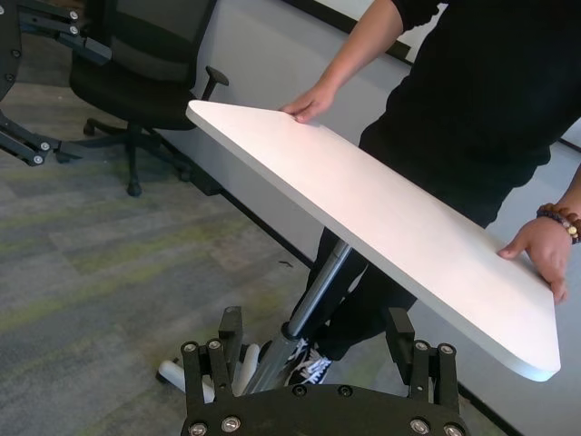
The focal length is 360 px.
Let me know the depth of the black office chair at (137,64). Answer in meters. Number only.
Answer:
1.69
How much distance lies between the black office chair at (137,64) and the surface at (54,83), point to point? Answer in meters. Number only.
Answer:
0.94
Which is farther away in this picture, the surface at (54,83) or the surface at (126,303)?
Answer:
surface at (54,83)
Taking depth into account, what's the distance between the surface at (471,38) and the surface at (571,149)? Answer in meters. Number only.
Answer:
0.70
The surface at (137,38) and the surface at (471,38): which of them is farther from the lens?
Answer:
surface at (137,38)
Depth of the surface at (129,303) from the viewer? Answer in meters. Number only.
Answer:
1.17
